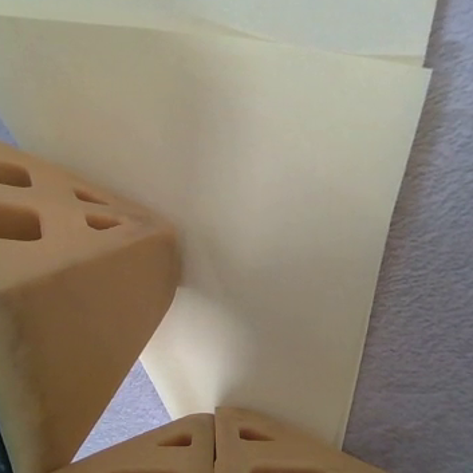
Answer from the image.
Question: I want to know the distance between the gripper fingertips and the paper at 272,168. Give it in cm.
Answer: 4.9 cm.

